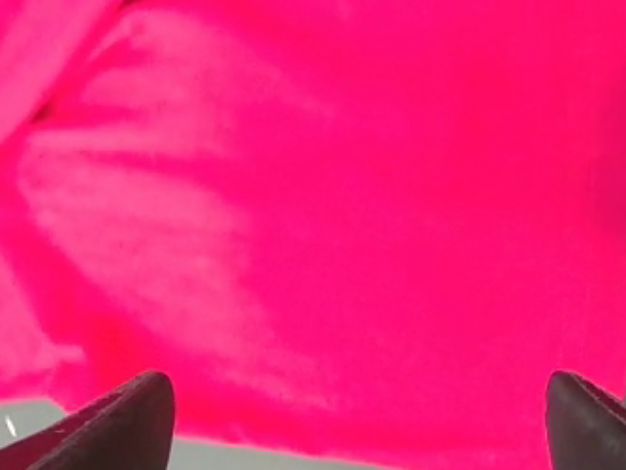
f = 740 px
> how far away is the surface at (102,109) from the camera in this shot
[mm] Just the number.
267
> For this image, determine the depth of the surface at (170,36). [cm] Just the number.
24.8
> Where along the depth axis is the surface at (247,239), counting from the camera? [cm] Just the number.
25.2
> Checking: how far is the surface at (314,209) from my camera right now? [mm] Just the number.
238
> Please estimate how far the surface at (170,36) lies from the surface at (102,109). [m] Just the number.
0.039
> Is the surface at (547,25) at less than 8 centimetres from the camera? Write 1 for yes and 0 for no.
0
